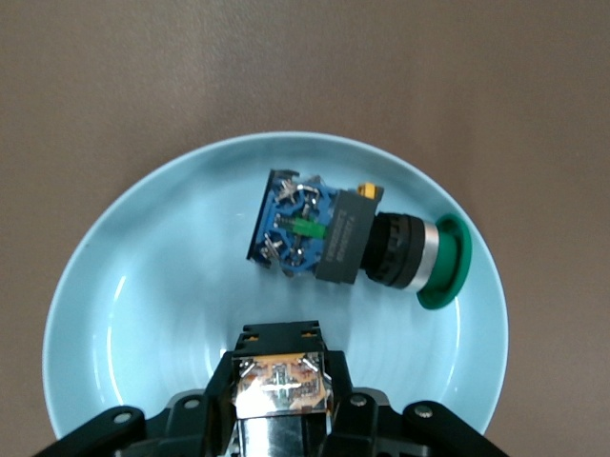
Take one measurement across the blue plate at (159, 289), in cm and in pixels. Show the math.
True size ≈ 16.9 cm
Opposite edges: (58, 285), (499, 280)
Apparent size = √((499 − 58)² + (285 − 280)²) = 441 px
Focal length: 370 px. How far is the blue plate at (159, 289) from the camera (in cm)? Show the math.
Distance = focal length × true size ÷ apparent size = 370 × 16.9 ÷ 441 = 14.2 cm
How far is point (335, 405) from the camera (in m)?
0.121
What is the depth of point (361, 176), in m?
0.147
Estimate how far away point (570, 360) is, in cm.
18.5
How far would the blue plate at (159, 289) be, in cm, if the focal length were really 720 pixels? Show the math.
Distance = focal length × true size ÷ apparent size = 720 × 16.9 ÷ 441 = 27.6 cm
